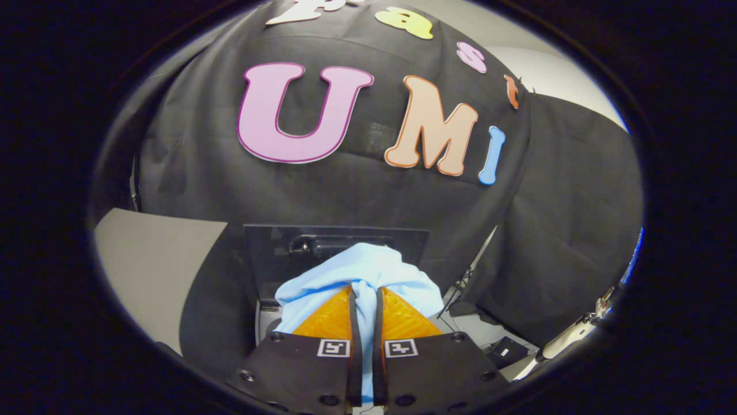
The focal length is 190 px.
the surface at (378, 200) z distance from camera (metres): 0.529
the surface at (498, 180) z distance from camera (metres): 0.678
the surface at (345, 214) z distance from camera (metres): 0.515
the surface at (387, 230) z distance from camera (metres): 0.332
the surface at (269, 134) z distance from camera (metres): 0.347
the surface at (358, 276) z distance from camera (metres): 0.133
